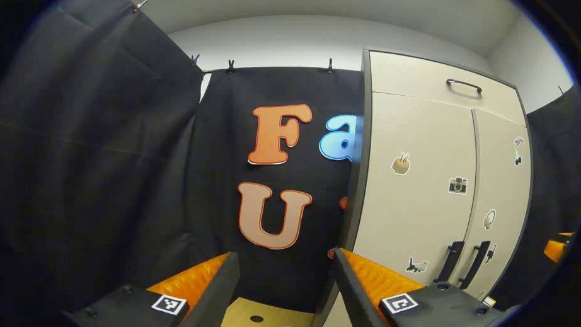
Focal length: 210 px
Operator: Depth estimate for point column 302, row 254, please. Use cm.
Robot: 79.1 cm
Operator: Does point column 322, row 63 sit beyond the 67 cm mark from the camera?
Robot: yes
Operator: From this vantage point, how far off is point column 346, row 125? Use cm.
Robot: 87.9 cm
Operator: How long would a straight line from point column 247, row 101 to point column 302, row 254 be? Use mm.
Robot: 882 mm
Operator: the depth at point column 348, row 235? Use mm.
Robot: 390 mm
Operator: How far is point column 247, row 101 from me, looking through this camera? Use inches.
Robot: 39.1 in
